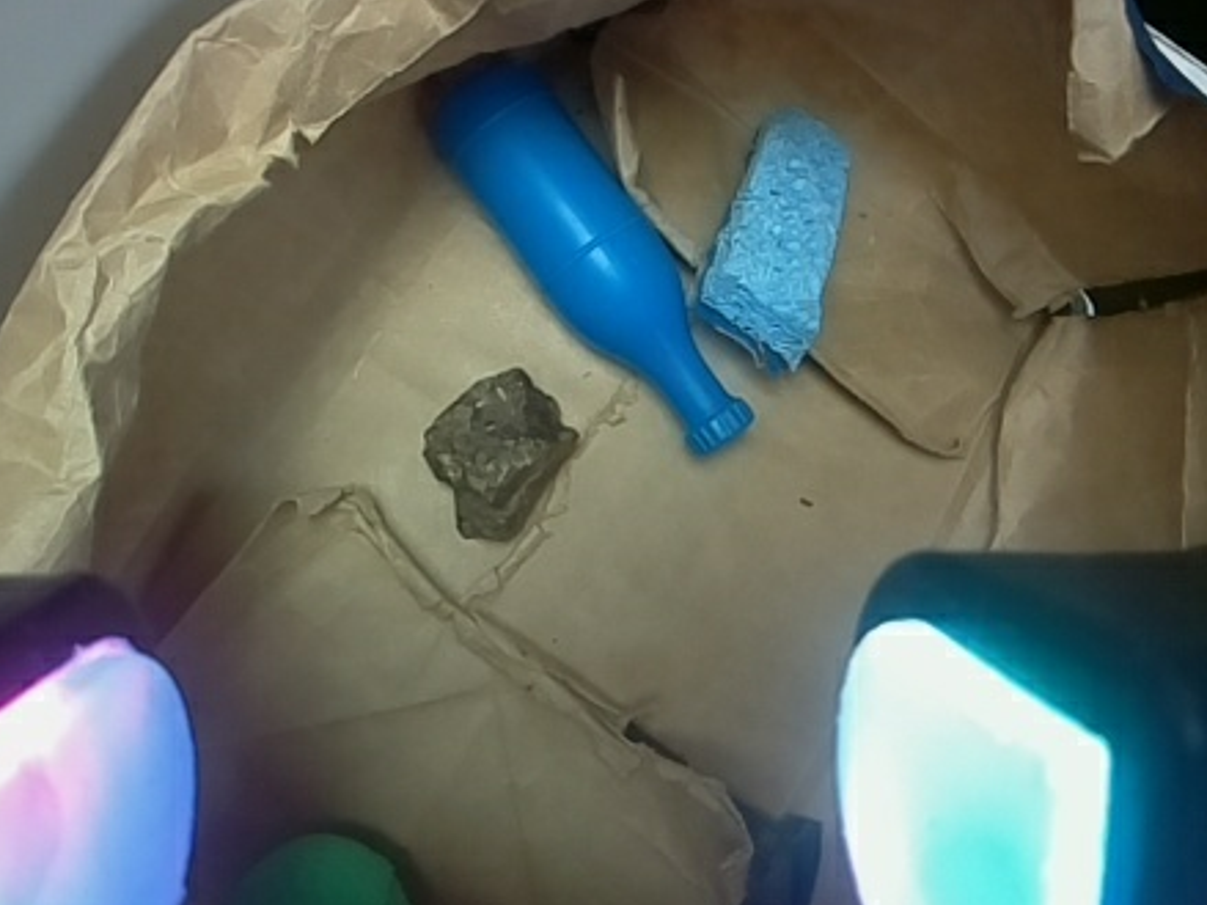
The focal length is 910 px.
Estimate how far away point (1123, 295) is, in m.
0.216
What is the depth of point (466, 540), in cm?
22.9
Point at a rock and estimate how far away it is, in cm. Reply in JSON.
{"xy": [493, 449], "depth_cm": 20.8}
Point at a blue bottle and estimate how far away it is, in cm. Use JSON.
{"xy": [584, 248], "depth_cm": 22.1}
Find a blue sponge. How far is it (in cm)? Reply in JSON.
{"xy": [773, 240], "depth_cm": 22.4}
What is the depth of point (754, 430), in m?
0.241
